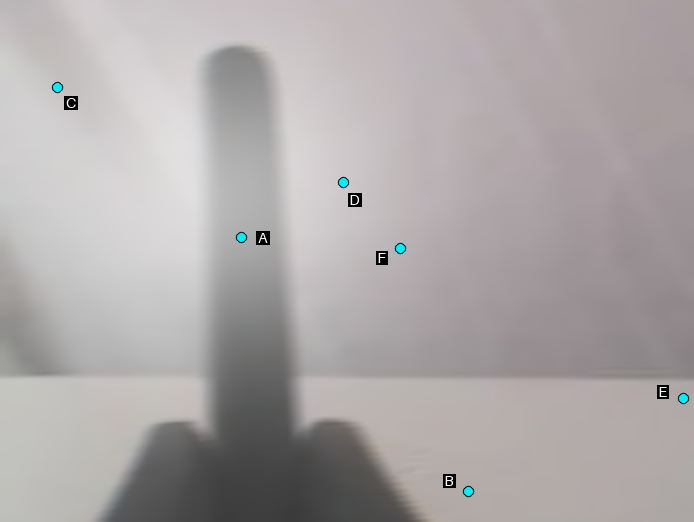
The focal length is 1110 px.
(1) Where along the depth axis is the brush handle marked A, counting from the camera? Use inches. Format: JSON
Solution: {"value_in": 4.6}
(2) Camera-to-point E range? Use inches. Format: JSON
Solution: {"value_in": 21.7}
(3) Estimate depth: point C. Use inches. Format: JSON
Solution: {"value_in": 35.7}
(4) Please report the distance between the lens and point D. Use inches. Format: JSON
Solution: {"value_in": 30.1}
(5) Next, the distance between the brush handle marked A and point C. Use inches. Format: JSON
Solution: {"value_in": 32.9}
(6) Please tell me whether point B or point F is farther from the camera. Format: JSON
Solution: {"value": "point F"}
